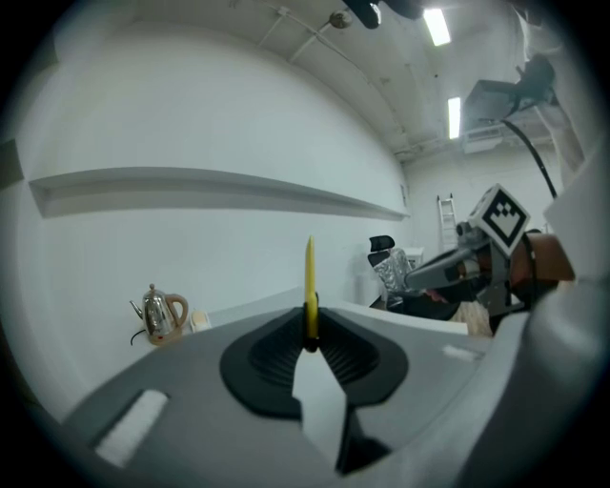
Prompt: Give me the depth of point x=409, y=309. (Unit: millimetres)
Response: 915 mm

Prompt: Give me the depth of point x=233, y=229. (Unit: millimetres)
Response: 732 mm

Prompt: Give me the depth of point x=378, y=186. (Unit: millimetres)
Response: 1802 mm

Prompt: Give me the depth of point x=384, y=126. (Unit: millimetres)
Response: 1951 mm

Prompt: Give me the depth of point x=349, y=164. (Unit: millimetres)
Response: 1301 mm

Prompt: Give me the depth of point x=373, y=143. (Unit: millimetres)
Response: 1891 mm

